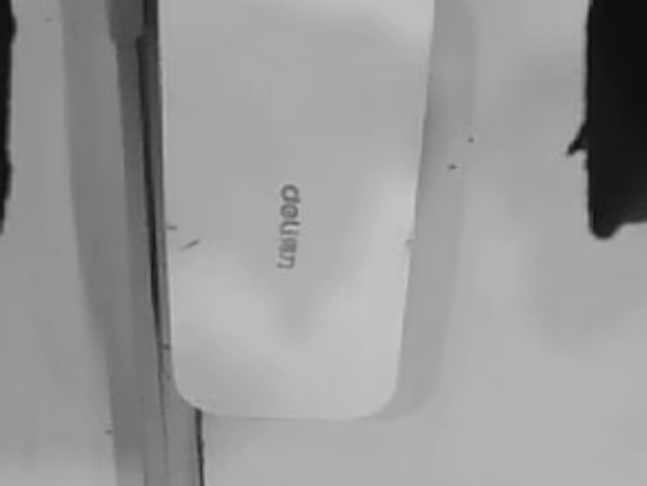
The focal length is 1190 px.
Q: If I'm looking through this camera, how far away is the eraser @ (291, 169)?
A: 0.292 m
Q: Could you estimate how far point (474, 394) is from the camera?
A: 0.362 m
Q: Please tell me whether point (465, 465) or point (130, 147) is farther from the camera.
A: point (465, 465)
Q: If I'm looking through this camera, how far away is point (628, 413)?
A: 0.364 m
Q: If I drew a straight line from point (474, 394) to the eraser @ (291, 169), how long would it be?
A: 0.109 m
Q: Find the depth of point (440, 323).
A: 0.351 m
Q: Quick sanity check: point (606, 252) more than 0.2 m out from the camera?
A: yes
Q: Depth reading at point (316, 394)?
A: 0.331 m
